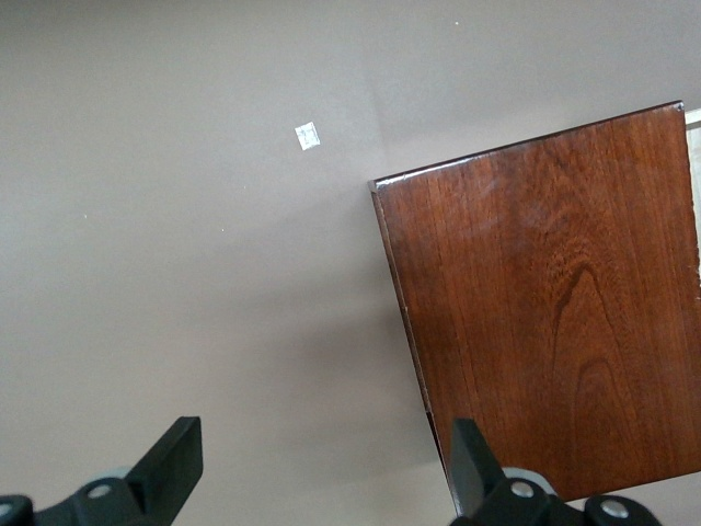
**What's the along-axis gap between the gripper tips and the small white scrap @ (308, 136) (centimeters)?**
38.3 centimeters

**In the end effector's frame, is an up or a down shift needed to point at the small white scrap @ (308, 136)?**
up

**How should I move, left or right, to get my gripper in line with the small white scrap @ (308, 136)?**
left

